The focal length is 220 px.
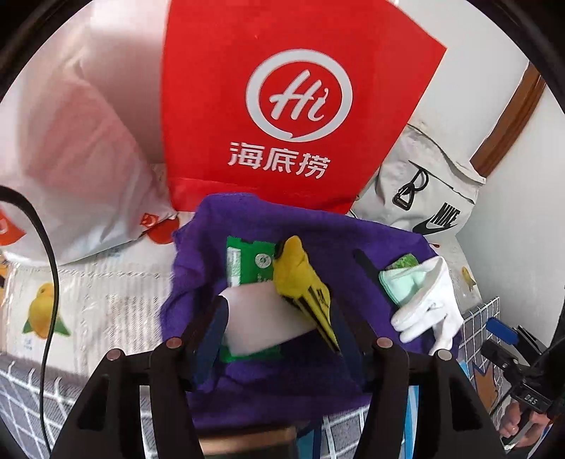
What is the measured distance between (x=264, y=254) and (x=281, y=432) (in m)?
0.173

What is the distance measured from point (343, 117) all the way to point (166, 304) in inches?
8.22

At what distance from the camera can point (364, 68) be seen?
0.118 metres

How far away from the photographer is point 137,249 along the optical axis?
199 mm

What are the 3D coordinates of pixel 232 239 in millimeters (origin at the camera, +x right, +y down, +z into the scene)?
(-50, -6, 229)

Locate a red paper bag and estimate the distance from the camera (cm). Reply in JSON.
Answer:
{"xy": [283, 106], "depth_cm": 14.7}

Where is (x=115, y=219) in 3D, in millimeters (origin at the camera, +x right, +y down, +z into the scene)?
(-153, -25, 161)

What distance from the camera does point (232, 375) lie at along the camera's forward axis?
0.521 ft

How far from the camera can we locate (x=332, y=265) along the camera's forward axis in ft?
0.842

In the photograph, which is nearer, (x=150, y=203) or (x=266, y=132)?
(x=266, y=132)

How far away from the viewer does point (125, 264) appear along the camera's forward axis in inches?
7.31

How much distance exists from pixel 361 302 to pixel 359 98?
0.216 metres

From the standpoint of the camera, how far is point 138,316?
166mm

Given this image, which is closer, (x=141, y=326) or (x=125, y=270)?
(x=141, y=326)

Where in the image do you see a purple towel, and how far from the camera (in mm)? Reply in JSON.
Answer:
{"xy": [318, 240], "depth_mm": 265}

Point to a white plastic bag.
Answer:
[71, 159]

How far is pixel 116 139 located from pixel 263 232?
182mm

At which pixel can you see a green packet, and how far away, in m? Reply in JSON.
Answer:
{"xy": [247, 261], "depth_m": 0.222}

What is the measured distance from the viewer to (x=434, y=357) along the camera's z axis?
0.204 ft

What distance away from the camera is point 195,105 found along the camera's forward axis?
0.137 meters

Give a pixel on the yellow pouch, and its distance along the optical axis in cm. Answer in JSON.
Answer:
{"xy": [304, 282], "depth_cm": 14.1}

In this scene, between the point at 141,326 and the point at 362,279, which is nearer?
the point at 141,326
